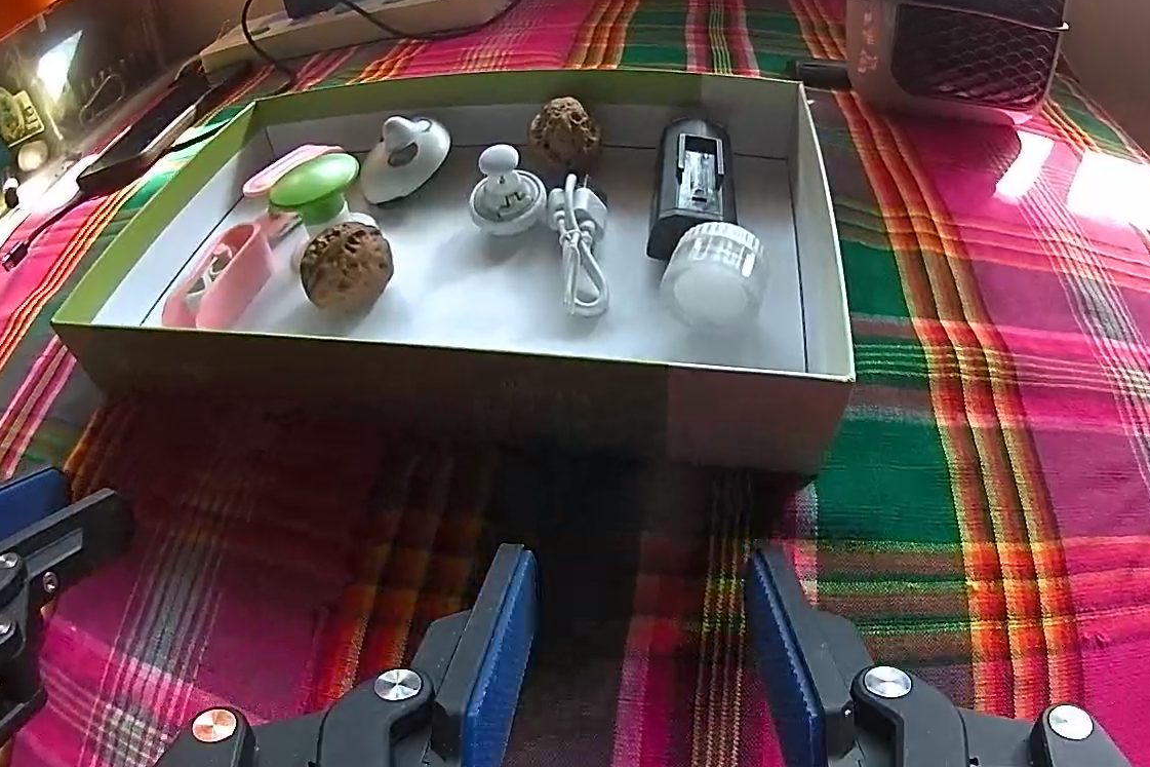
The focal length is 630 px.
Operator: For someone opposite the camera, to bring the white round gadget closer to the white ribbed cap located at 712,274, should I say move it to your left or right? Answer in JSON.
Robot: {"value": "left"}
Operator: Suppose a toss meant for the white ribbed cap located at 712,274 hit the white round gadget instead. Did it go wide to the right or left of the target, as seen by the camera? Answer in JSON.
Robot: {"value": "left"}
